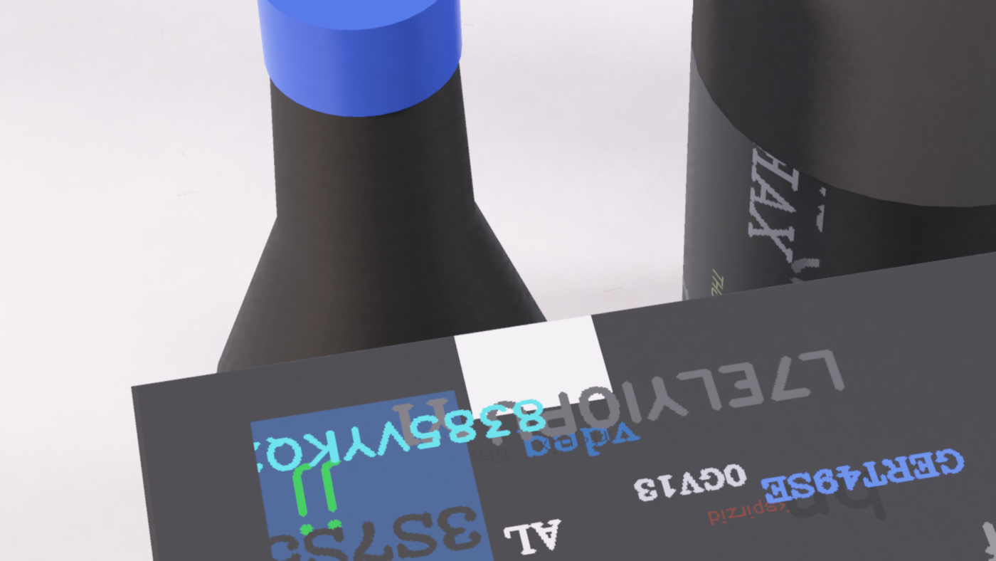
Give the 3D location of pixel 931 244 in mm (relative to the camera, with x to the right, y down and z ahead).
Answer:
(75, -6, 481)

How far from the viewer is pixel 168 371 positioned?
25.98 inches

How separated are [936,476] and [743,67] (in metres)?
0.136

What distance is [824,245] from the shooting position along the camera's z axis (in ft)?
1.606

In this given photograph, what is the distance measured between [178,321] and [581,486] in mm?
326

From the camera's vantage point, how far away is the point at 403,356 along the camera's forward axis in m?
0.374

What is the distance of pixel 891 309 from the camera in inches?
14.85

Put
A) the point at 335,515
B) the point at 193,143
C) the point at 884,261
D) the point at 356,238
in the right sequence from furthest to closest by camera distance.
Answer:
the point at 193,143, the point at 884,261, the point at 356,238, the point at 335,515

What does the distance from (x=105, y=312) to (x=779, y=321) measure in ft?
1.069

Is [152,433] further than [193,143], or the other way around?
[193,143]

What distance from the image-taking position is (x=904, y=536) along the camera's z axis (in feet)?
1.151

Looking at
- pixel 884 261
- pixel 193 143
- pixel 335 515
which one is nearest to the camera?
pixel 335 515

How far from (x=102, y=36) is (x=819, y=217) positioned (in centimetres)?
30.8

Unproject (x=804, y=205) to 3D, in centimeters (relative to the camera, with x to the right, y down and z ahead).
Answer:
(5.4, -1.3, 48.6)

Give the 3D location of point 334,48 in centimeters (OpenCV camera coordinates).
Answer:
(-2.4, -3.3, 39.8)

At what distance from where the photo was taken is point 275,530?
354 mm

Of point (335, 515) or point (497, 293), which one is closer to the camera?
point (335, 515)

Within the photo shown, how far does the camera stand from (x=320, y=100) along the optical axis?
16.01 inches

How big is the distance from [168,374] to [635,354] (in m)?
0.303

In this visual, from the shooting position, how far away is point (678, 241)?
68.5 centimetres

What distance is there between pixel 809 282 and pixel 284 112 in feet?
0.284

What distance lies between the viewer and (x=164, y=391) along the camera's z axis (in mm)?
370

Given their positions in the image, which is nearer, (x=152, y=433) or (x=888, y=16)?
(x=152, y=433)
